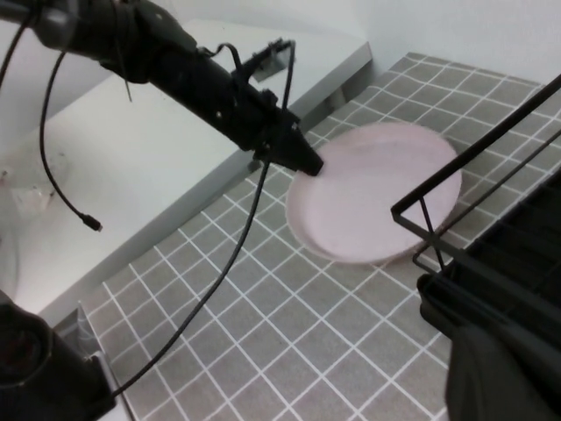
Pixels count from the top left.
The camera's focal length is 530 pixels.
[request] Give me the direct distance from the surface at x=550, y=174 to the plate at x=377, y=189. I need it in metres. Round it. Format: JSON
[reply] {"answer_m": 0.17}
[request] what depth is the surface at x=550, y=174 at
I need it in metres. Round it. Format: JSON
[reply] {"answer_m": 0.55}
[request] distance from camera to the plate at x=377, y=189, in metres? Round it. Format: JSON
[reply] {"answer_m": 0.61}
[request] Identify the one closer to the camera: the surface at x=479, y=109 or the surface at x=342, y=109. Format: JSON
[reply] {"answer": "surface at x=479, y=109"}
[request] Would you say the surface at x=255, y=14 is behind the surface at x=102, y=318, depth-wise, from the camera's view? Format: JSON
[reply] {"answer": true}
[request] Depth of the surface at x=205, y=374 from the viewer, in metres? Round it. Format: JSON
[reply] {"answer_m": 0.53}
